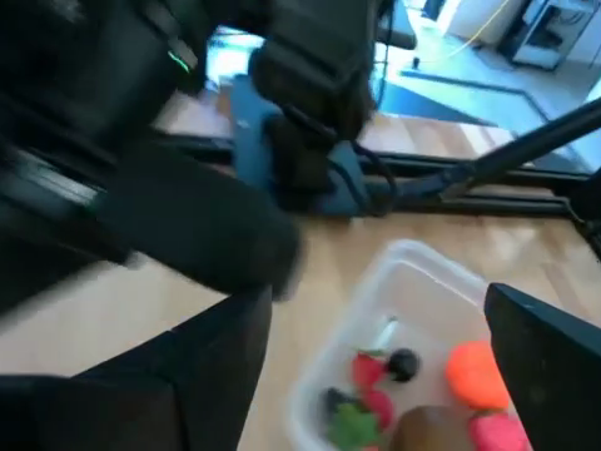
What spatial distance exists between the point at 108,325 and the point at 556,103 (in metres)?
2.846

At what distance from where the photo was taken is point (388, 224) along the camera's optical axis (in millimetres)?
390

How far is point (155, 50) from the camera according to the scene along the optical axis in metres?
0.144

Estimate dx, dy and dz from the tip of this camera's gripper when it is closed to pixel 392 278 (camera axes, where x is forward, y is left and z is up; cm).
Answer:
(18.9, -4.8, -1.9)

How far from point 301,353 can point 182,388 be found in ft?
0.797

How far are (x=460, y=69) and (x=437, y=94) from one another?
0.427 m

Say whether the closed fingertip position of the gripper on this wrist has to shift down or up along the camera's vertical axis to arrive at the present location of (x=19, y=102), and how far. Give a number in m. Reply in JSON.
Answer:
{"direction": "up", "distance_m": 0.055}

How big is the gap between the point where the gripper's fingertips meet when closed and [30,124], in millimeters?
111

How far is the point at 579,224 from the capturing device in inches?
17.48

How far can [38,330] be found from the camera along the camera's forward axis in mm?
284

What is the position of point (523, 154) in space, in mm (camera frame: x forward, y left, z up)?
(362, -211, 67)

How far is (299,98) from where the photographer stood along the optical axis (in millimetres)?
294

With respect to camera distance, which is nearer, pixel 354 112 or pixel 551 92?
pixel 354 112

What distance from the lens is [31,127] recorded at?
0.125m

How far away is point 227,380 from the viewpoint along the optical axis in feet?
0.253

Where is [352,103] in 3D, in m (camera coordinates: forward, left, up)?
(0.290, -0.038, 0.088)

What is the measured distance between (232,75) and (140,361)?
1.445 feet

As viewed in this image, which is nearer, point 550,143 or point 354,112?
point 354,112

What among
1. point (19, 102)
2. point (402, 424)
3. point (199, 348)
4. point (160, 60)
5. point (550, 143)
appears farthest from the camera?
point (550, 143)

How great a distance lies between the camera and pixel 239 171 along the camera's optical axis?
1.199 feet

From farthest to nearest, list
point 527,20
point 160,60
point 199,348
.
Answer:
point 527,20, point 160,60, point 199,348

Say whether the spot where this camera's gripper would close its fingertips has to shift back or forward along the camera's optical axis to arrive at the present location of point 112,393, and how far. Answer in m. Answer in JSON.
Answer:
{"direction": "back", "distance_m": 0.062}

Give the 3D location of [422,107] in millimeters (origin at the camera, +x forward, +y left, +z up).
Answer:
(1998, -618, 598)

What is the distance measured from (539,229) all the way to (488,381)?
24.7 centimetres

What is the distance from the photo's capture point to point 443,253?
380 millimetres

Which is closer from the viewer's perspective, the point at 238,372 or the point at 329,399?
the point at 238,372

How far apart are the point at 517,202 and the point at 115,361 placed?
0.460m
